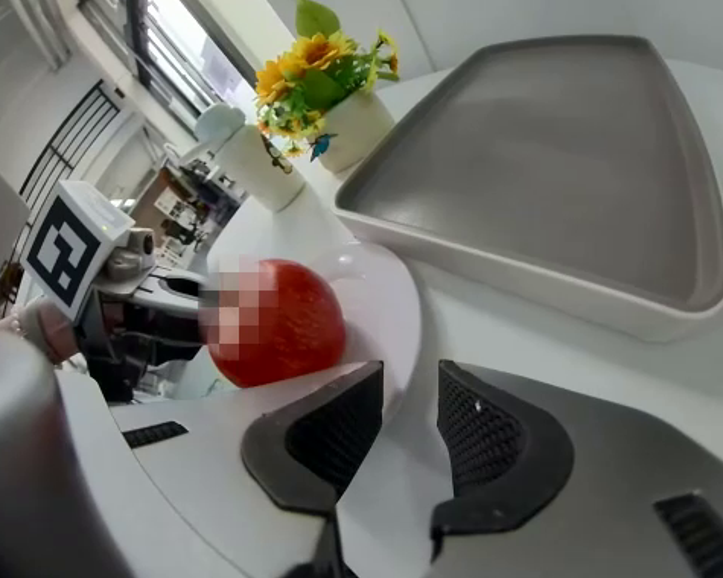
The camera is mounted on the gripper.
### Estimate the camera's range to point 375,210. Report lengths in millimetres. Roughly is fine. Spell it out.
One hundred eighty-five millimetres

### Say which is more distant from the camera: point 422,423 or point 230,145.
Point 230,145

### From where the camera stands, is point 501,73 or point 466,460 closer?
Point 466,460

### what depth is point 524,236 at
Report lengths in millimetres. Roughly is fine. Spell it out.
One hundred four millimetres

